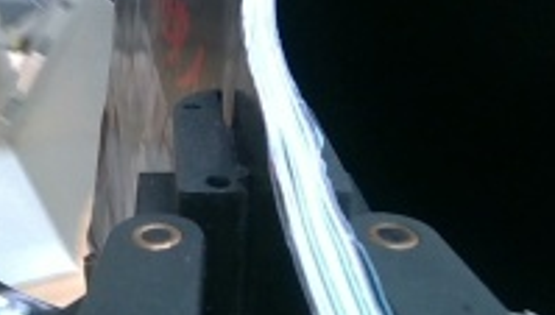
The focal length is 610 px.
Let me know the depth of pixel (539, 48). about 108.6 cm
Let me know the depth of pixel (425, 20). about 122.4 cm
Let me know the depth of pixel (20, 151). about 48.2 cm
